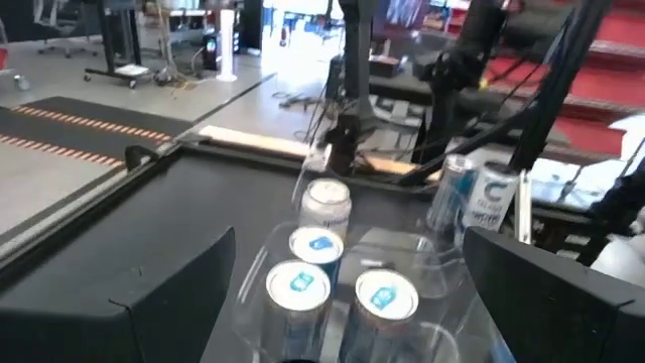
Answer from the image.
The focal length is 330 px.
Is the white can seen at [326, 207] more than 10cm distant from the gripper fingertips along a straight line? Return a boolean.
true
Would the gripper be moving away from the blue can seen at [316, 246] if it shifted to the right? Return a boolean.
true
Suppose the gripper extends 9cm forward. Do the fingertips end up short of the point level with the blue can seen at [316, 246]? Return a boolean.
true
